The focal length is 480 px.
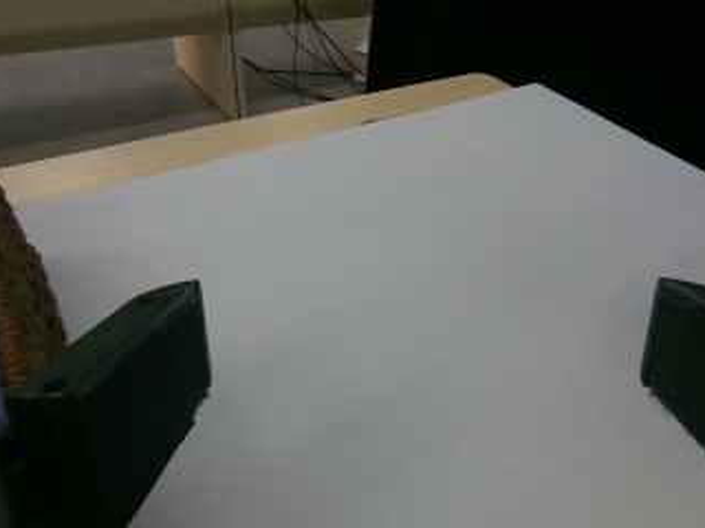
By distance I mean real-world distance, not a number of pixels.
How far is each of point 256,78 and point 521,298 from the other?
78.22 inches

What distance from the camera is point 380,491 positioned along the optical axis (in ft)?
0.809

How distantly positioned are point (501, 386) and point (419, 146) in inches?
11.34

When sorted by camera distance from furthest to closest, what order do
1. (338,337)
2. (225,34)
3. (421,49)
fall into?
(225,34)
(421,49)
(338,337)

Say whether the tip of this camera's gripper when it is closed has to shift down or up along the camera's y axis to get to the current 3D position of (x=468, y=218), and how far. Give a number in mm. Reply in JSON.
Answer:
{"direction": "up", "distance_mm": 47}

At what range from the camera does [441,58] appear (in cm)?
142.0

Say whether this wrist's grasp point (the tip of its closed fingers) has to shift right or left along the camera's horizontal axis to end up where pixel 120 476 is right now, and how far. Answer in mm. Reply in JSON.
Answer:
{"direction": "left", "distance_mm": 51}

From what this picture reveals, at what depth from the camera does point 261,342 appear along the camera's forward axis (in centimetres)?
31.2

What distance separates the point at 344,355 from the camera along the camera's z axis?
307 mm

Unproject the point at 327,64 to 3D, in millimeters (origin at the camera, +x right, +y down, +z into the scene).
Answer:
(-112, -913, 2200)

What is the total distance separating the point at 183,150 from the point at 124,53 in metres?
2.151

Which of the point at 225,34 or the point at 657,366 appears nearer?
the point at 657,366

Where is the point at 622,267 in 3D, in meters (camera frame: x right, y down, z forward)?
(0.223, 0.003, 0.378)

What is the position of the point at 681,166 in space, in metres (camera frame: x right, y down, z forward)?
(0.364, -0.109, 0.500)

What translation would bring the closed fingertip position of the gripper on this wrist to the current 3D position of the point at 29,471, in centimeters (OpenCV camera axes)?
(-5.8, 1.8, -5.1)

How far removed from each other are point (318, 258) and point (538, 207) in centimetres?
21.3

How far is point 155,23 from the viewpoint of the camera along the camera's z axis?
1504 mm

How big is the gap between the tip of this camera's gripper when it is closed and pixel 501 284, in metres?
0.264

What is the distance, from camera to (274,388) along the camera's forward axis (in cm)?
28.8

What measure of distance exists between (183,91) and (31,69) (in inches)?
25.26

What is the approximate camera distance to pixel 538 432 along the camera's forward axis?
0.273 metres

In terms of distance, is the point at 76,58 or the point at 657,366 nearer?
the point at 657,366

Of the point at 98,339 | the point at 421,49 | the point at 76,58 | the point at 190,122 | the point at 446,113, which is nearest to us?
the point at 98,339

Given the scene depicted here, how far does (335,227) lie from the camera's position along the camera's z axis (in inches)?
15.62

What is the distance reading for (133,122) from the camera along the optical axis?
1842 millimetres

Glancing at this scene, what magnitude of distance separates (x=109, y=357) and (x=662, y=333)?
0.302ft

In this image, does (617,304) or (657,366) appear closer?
(657,366)
